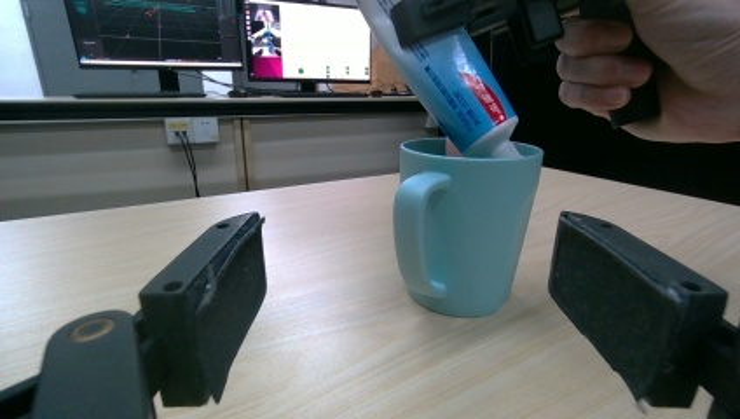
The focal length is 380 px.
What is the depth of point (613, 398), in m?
0.173
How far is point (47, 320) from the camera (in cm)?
23.0
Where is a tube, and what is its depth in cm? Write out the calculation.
Location: (442, 68)
Edges: (415, 93), (477, 51)
Size in pixels = sqrt((477 - 415)**2 + (93 - 51)**2) = 75 px
Real size ~ 4.2 cm
Distance = focal length * real size / size in pixels = 380 * 4.2 / 75 = 21.3 cm
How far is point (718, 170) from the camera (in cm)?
94.1
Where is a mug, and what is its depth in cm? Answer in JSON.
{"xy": [463, 199], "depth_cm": 20.1}
